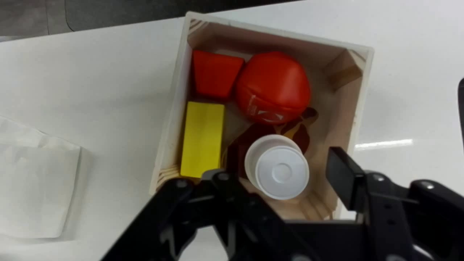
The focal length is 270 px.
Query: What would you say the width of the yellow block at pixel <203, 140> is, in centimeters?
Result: 3.1 centimeters.
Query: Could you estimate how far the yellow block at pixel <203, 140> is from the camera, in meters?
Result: 0.213 meters.
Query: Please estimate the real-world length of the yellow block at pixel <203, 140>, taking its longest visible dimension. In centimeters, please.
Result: 6.0 centimeters.
